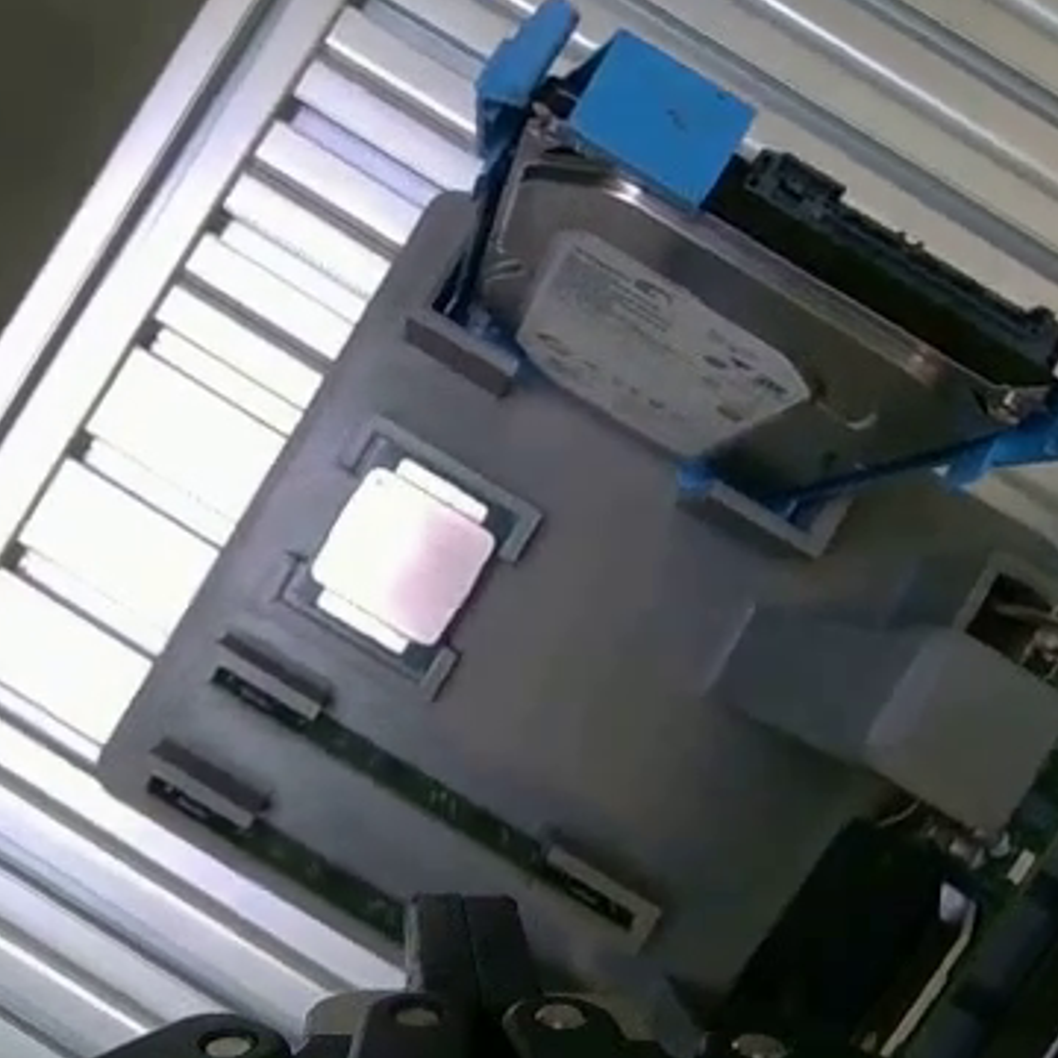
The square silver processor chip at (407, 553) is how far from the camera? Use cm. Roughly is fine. 33 cm from the camera.
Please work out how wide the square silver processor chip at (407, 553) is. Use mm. Around 42 mm across.
